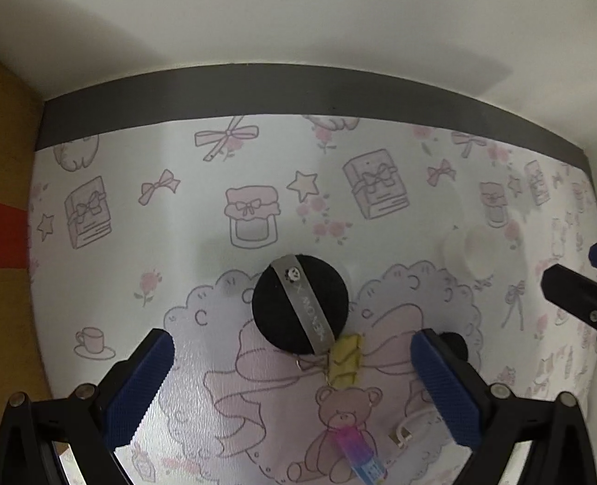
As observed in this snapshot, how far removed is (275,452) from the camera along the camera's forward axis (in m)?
0.141

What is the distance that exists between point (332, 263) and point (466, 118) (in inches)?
6.39

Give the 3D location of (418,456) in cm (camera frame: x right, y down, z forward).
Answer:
(9.0, 15.7, 15.1)

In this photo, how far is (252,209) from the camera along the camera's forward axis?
0.505 feet

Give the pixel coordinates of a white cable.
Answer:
(401, 428)

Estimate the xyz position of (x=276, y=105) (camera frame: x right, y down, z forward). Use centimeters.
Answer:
(-1.4, -8.5, 16.2)

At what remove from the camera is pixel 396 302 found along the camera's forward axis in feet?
0.523

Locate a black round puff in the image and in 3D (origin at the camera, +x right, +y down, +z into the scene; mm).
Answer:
[300,303], at (1, 30, 137)

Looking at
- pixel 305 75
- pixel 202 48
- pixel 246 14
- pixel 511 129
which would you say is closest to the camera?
pixel 246 14

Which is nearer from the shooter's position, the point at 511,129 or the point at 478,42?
the point at 478,42

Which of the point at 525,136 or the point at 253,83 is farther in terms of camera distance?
the point at 525,136

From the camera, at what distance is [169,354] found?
10.2 cm

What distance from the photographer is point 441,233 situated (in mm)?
168

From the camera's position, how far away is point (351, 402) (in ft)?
0.492

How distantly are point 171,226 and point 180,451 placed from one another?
143 millimetres

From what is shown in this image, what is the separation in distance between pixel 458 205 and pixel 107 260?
228 millimetres

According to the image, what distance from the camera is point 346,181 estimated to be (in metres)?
0.163

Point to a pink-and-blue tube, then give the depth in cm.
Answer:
[362, 451], 13.4 cm

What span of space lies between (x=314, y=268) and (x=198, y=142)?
0.325 ft

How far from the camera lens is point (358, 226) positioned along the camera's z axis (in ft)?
0.527
